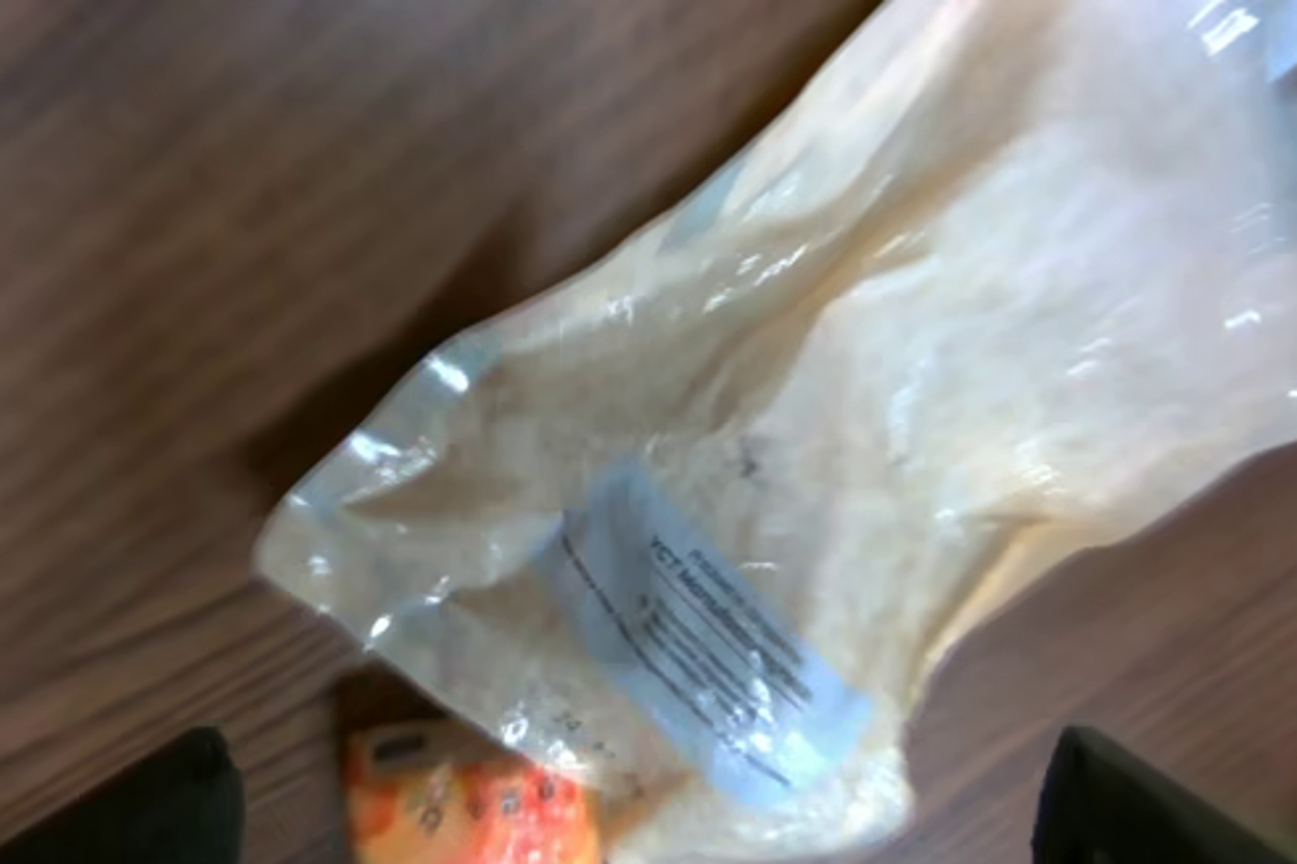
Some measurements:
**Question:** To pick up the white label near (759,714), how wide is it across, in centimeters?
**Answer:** 3.0 cm

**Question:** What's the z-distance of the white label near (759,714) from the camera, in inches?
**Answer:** 6.2 in

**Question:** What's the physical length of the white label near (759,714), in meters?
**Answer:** 0.070 m

